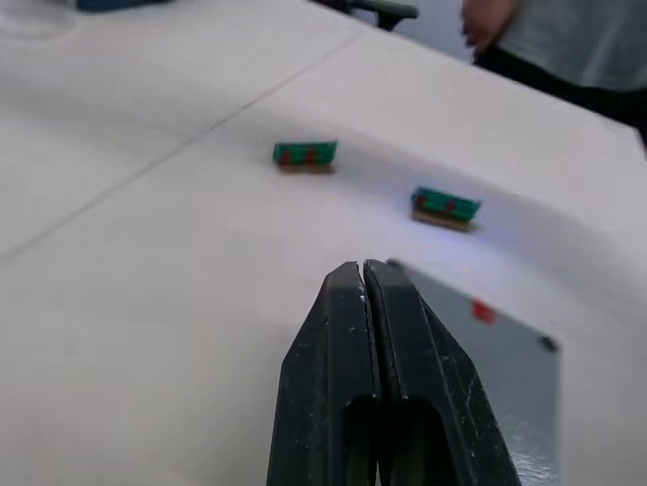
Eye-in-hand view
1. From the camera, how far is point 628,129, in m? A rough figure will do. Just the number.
0.61
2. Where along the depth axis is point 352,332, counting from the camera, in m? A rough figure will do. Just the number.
0.07
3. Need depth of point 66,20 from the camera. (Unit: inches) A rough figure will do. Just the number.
16
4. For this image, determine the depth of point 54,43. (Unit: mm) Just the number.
382
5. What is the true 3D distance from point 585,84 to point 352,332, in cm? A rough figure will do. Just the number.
97
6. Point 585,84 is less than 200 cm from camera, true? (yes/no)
yes
